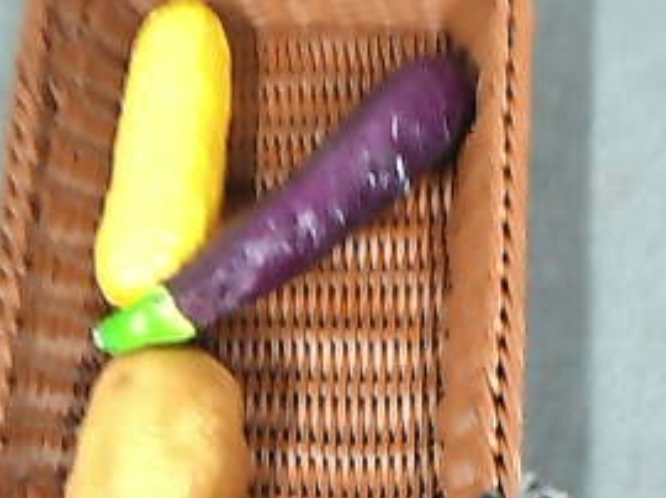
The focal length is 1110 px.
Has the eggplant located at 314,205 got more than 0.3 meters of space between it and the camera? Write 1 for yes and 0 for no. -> 1
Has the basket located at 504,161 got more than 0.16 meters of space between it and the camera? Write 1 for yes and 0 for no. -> 1
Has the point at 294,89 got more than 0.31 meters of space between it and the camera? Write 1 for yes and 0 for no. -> 1
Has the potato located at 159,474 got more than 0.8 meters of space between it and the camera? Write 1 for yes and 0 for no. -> 0
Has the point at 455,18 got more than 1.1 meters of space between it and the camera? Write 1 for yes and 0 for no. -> 0
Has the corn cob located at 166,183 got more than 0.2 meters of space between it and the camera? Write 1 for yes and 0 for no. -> 1
